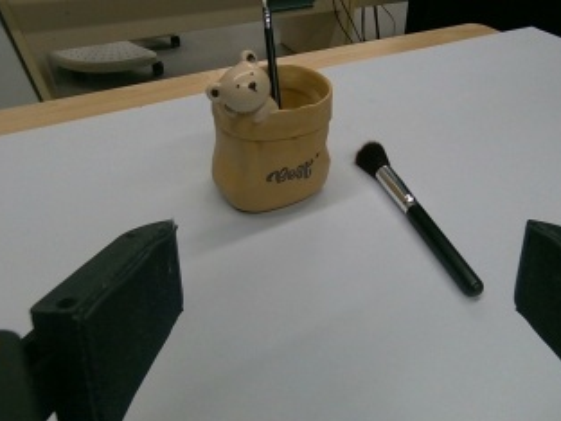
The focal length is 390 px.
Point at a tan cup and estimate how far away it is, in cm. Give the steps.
Location: (272, 159)
Endpoints: (216, 138), (326, 138)
Size in the image = 326 − 216 = 110 px
True size ≈ 7.1 cm
Distance = focal length × true size / size in the image = 390 × 7.1 / 110 = 25.2 cm
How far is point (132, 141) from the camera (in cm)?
33.6
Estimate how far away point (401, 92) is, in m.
0.424
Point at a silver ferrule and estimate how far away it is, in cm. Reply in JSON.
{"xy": [392, 184], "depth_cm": 28.9}
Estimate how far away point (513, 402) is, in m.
0.187
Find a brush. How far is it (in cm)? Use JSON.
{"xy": [373, 161], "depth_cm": 30.8}
